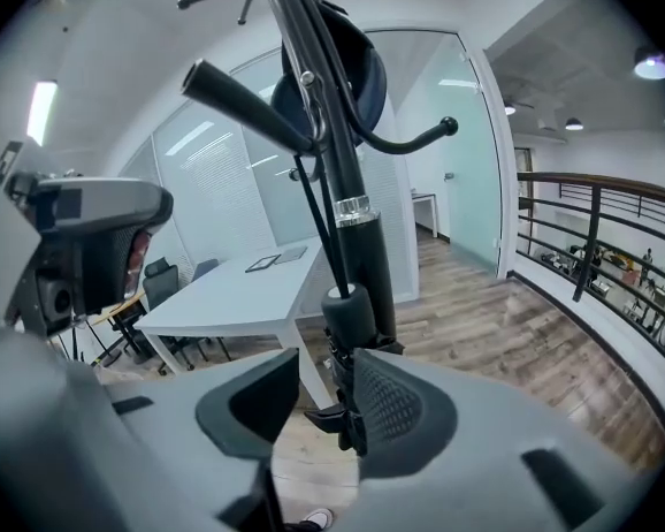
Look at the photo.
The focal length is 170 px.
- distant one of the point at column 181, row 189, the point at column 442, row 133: the point at column 181, row 189
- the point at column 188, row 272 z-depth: 1.6 metres
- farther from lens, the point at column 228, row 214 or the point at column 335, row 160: the point at column 228, row 214
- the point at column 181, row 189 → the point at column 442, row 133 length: 2.0 metres
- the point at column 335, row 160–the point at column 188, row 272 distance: 2.2 metres
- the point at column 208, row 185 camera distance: 1.2 metres
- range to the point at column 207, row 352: 1.4 metres
